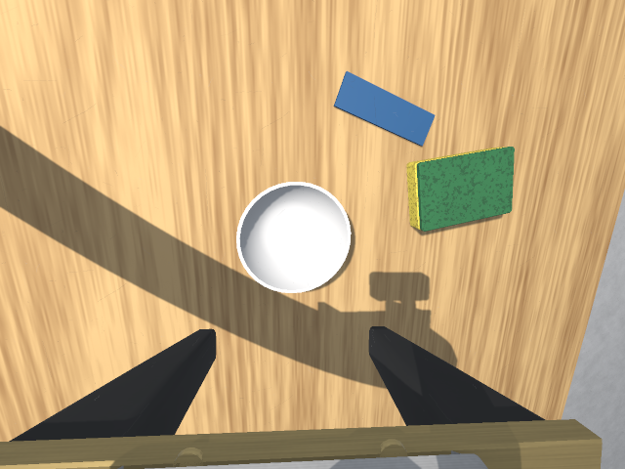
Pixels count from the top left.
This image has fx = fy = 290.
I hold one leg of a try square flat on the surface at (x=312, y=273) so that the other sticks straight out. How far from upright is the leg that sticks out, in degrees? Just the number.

55

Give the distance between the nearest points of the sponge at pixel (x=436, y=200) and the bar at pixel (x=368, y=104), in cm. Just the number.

1.4

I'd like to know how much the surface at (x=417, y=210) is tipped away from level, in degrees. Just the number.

88

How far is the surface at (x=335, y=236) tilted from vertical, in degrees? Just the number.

38

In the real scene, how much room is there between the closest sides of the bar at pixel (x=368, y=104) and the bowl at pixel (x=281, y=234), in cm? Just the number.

7.6

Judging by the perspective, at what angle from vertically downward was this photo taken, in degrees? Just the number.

19

